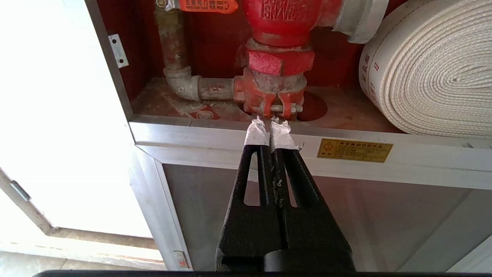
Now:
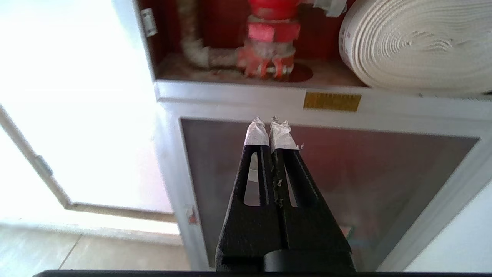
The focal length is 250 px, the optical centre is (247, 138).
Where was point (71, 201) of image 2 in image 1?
[53, 226]
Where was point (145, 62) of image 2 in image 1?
[116, 100]
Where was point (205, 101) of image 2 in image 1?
[193, 146]
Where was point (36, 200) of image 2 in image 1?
[14, 225]
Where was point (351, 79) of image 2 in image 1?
[375, 116]
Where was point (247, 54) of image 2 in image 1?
[247, 87]
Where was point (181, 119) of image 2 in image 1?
[165, 165]
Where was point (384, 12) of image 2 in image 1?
[427, 41]
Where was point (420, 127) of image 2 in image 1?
[463, 180]
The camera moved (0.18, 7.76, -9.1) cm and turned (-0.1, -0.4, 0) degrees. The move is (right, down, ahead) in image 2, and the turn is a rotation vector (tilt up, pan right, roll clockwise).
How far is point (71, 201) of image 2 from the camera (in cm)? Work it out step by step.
Same point in image 1: (53, 226)
Lens distortion: small
Without the rotation = (53, 226) rotated by (0.1, 0.4, 0) degrees = (56, 225)
Parallax in y = 225 − 201 = 24 px
Pixels from centre = 225 − 138 = 87 px
Depth = (focal length × move down − pixels from centre × move ahead) ÷ parallax = (250 × 7.76 − 87 × (-9.1)) ÷ 24 = (1940 − (-791.7)) ÷ 24 = 2731.7 ÷ 24 = 113.8 cm
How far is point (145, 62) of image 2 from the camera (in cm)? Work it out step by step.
Same point in image 1: (116, 100)
Lens distortion: small
Without the rotation = (116, 100) rotated by (0.1, 0.4, 0) degrees = (118, 100)
Parallax in y = 100 − 62 = 38 px
Pixels from centre = 100 − 138 = -38 px
Depth = (focal length × move down − pixels from centre × move ahead) ÷ parallax = (250 × 7.76 − (-38) × (-9.1)) ÷ 38 = (1940 − 345.8) ÷ 38 = 1594.2 ÷ 38 = 42.0 cm
